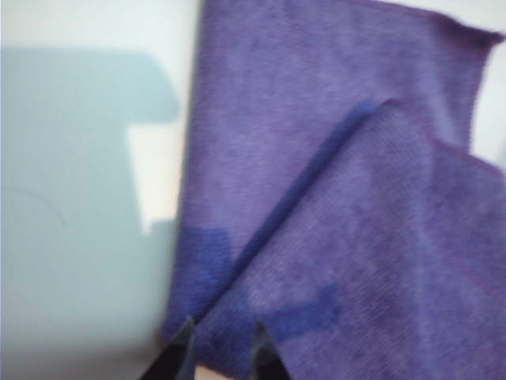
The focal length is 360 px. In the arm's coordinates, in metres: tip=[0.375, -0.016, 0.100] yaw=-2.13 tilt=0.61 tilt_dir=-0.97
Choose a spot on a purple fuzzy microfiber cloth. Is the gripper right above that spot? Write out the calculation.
Purple fuzzy microfiber cloth: pixel (341, 222)
Spot straight below the gripper: (201, 291)
Offset right in the image ≈ 0.057 m
Offset up in the image ≈ 0.028 m
Image right, in the arm's axes = (cos(yaw), sin(yaw)) = (cos(-2.13), sin(-2.13)) = (-0.531, -0.848)
Image up, in the arm's axes = (-sin(yaw), cos(yaw)) = (0.848, -0.531)
Move = offset right × image right + offset up × image up = 0.057 × (-0.531, -0.848) + 0.028 × (0.848, -0.531) = (-0.007, -0.063) m
Target = tip + move = (0.375, -0.016) + (-0.007, -0.063) = (0.368, -0.079) m
Distance to move = √((-0.007)² + (-0.063)²) = 0.063 m
Lined up (within 0.02 m)? 0.063 ≥ 0.02, so no
